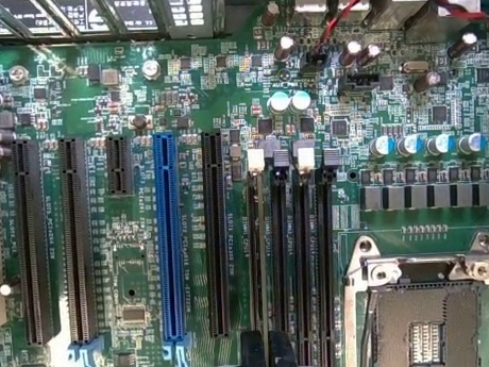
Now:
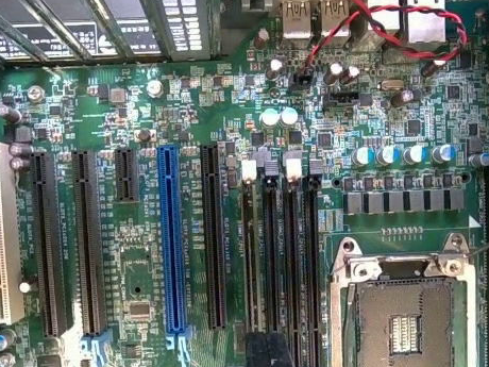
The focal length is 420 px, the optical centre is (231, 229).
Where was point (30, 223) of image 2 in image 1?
[12, 219]
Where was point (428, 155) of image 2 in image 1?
[455, 146]
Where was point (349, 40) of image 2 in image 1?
[368, 17]
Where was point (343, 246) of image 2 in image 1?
[360, 245]
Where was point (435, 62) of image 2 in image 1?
[465, 40]
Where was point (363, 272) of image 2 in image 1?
[381, 275]
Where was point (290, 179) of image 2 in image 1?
[302, 170]
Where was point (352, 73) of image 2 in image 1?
[372, 53]
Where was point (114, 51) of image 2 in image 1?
[106, 27]
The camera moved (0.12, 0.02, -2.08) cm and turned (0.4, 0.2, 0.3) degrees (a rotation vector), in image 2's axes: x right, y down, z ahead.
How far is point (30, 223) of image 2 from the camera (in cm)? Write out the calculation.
Same point in image 1: (12, 219)
Lens distortion: small
Without the rotation = (12, 219) rotated by (-0.4, -0.2, -0.3) degrees = (10, 223)
Disparity in x = 10 - 30 = -20 px
Pixels from centre = 10 - 231 = -221 px
Depth = (focal length * move right - pixels from centre * move ahead) / disparity = (420 * 0.12 - (-221) * (-2.08)) / (-20) = (50.4 - 459.68) / (-20) = -409.28 / (-20) = 20.5 cm
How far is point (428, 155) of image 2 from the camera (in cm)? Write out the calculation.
Same point in image 1: (455, 146)
Lens distortion: small
Without the rotation = (455, 146) rotated by (-0.4, -0.2, -0.3) degrees = (452, 148)
Disparity in x = 452 - 428 = 24 px
Pixels from centre = 452 - 231 = 221 px
Depth = (focal length * move right - pixels from centre * move ahead) / disparity = (420 * 0.12 - 221 * (-2.08)) / 24 = (50.4 - (-459.68)) / 24 = 510.08 / 24 = 21.3 cm
